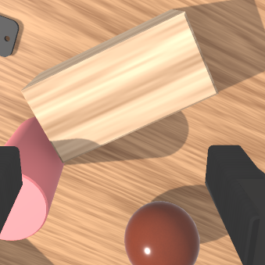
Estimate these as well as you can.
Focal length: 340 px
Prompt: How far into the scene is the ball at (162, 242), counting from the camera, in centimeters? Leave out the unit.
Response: 24.2

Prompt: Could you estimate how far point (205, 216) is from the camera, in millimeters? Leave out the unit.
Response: 297

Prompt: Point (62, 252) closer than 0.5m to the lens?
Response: yes

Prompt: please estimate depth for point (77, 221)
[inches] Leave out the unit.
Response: 11.6

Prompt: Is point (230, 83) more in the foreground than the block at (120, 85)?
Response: no

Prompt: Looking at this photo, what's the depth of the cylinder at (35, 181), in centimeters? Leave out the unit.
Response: 18.1

